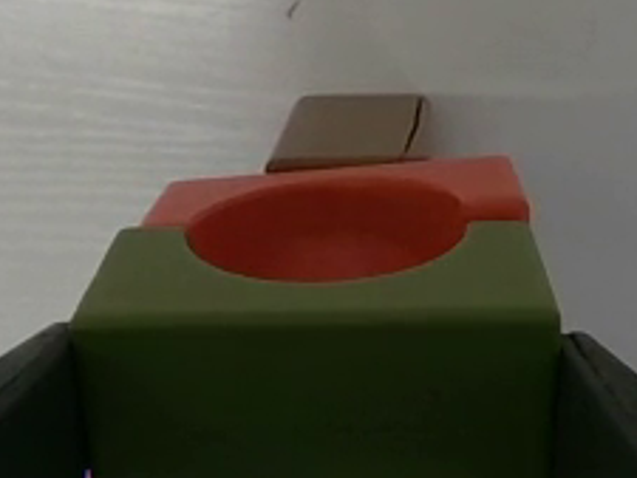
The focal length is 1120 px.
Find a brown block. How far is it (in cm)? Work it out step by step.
Location: (349, 128)
Edge pixels: (281, 134), (419, 123)
Size in pixels = √((419 - 281)² + (134 - 123)²) = 138 px
Physical size ≈ 2.8 cm
Distance = focal length × physical size / size in pixels = 1120 × 2.8 / 138 = 22.7 cm
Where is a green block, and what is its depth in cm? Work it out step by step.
Location: (315, 434)
Edge pixels: (78, 373), (554, 365)
Size in pixels = √((554 - 78)² + (373 - 365)²) = 476 px
Physical size ≈ 5.8 cm
Distance = focal length × physical size / size in pixels = 1120 × 5.8 / 476 = 13.6 cm
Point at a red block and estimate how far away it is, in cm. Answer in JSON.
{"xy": [332, 216], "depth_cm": 17.3}
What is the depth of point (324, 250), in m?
0.166
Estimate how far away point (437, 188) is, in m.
0.174
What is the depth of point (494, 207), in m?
0.165
